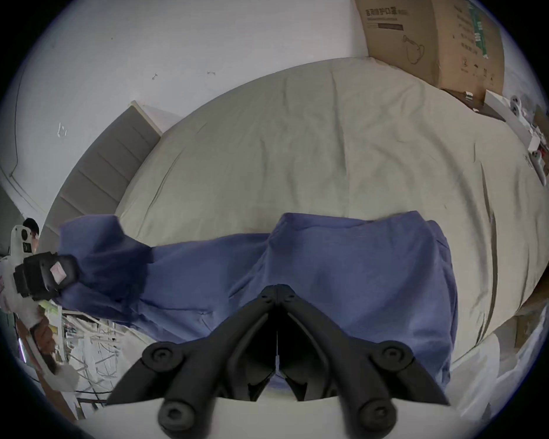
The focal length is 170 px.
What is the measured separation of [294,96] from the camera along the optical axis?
0.403 meters

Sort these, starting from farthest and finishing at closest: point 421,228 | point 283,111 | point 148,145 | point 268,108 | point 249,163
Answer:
point 148,145 > point 268,108 > point 283,111 > point 249,163 > point 421,228

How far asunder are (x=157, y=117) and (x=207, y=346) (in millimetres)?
1439

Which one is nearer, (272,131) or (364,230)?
(364,230)

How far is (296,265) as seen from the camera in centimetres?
15.8

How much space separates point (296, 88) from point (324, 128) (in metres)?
0.312

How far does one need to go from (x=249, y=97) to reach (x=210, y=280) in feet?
2.178

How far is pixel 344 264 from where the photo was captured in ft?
0.473

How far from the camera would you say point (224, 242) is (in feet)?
0.658

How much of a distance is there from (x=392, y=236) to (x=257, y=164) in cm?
23.9

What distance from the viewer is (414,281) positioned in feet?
0.370

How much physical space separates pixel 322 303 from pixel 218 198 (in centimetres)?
23.2

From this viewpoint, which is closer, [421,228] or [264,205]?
[421,228]

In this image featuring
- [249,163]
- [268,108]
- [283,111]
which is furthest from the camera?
[268,108]

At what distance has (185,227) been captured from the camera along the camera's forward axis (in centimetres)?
27.8

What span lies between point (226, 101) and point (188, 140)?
307 mm

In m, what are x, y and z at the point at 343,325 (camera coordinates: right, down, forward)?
(0.061, 0.094, 0.120)

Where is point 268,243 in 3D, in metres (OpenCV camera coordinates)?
(-0.007, 0.027, 0.183)

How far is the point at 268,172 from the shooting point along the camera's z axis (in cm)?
26.4

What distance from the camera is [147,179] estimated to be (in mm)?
529

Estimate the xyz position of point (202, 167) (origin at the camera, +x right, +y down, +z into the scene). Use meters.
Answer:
(-0.174, -0.124, 0.364)

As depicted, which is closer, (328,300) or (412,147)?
(328,300)

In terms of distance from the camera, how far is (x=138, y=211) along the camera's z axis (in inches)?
16.87
